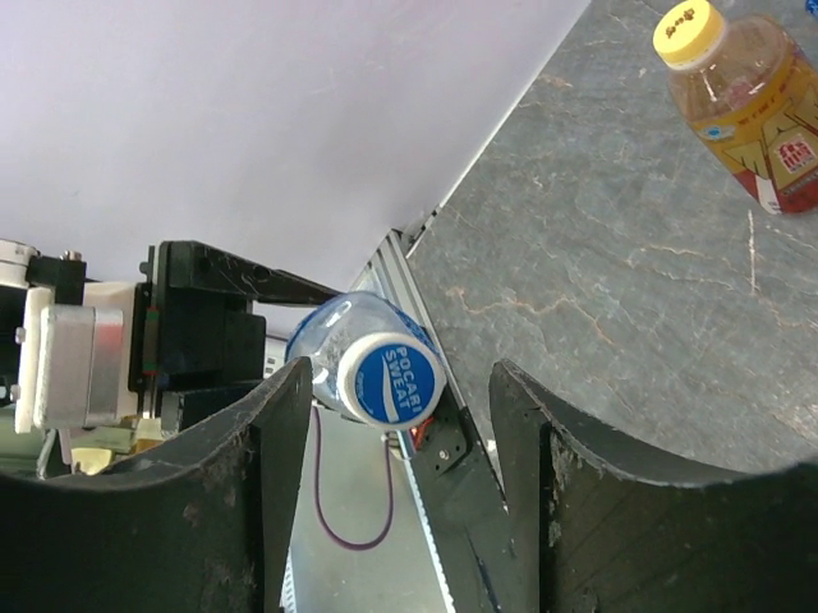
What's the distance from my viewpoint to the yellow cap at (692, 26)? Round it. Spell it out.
twenty-five centimetres

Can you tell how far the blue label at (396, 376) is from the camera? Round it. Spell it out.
sixteen centimetres

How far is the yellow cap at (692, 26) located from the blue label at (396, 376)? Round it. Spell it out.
twenty-four centimetres

